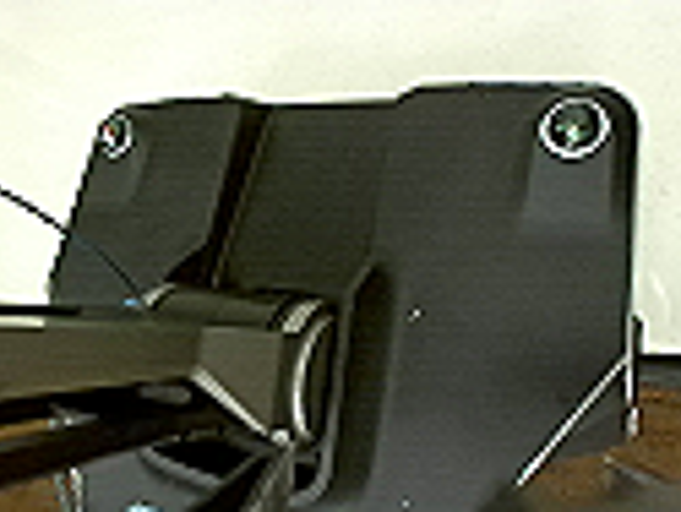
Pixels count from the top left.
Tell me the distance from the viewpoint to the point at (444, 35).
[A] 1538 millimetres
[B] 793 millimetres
[B]
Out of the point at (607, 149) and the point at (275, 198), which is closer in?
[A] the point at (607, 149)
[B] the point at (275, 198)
[A]
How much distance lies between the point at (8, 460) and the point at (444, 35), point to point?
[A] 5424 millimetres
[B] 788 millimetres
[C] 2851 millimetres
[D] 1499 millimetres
[B]
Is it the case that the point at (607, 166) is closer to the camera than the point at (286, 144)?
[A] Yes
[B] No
[A]
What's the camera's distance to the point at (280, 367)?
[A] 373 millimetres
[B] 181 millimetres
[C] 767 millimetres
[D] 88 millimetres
[A]
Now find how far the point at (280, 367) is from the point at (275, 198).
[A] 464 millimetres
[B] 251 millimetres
[B]
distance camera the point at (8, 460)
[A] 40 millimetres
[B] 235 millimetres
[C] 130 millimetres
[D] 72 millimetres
[B]
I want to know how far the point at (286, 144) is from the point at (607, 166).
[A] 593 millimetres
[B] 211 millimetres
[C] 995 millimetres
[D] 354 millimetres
[D]
